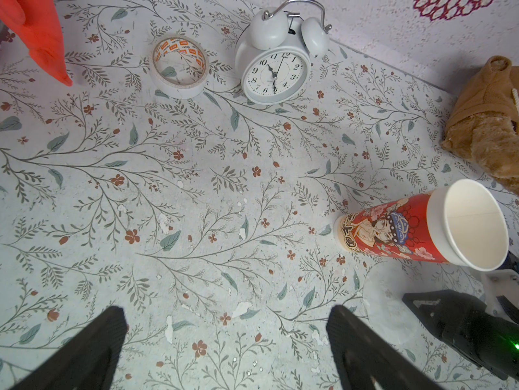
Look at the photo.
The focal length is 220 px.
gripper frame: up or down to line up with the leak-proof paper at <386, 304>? In the gripper's own frame, the vertical direction toward the leak-proof paper at <386, 304> is down.
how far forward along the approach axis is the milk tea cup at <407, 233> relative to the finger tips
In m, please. Close to 0.136 meters.
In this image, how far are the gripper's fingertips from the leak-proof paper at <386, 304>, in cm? The leak-proof paper at <386, 304> is 38.5 centimeters away.
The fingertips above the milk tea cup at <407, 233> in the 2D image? No.
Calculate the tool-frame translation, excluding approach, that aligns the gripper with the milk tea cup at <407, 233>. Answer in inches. In the end effector's frame, pointing the fingers straight at the milk tea cup at <407, 233> calls for a shift of 7.8 inches to the right and 2.3 inches down.
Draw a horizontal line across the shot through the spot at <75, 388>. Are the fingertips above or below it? The fingertips appear above the spot at <75, 388> in the shot.
